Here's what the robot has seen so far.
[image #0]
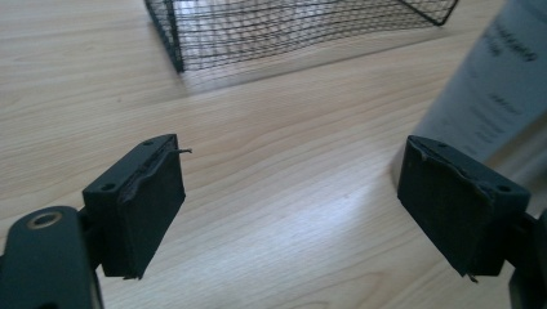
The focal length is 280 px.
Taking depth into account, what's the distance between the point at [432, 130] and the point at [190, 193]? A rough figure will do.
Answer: Approximately 16 centimetres.
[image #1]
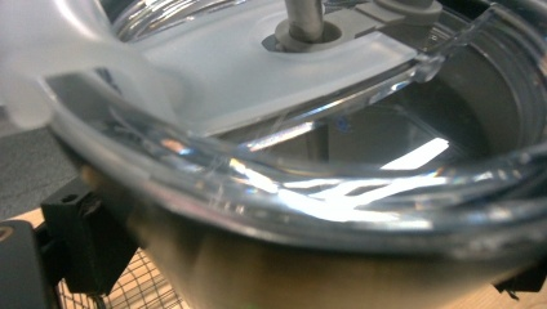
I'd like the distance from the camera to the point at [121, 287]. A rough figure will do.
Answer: About 26 centimetres.
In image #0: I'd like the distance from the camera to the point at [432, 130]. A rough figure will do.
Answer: About 17 centimetres from the camera.
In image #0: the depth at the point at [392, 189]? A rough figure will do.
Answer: It's about 21 centimetres away.
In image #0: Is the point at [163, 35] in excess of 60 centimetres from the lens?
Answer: No.
